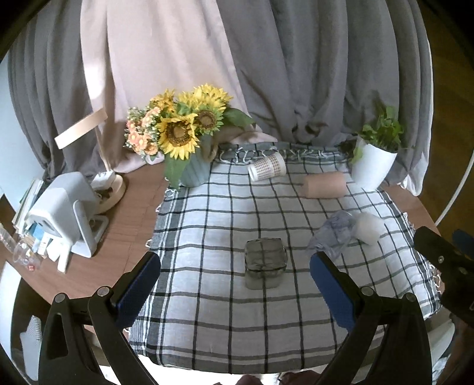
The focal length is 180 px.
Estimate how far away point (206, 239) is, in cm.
38.1
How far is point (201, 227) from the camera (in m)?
0.407
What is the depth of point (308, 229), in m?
0.385
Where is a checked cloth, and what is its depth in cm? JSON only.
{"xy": [200, 318], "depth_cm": 26.2}
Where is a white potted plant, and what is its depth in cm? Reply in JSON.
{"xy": [379, 143], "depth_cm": 39.5}
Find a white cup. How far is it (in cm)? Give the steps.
Position in the image: (270, 166)
Opposite edges: (248, 171), (284, 162)
Apparent span = sqrt((284 - 248)**2 + (171 - 162)**2) = 37 px
Actual span ~ 10.5 cm
Distance from the camera = focal length * actual span / apparent span = 180 * 10.5 / 37 = 51.1 cm
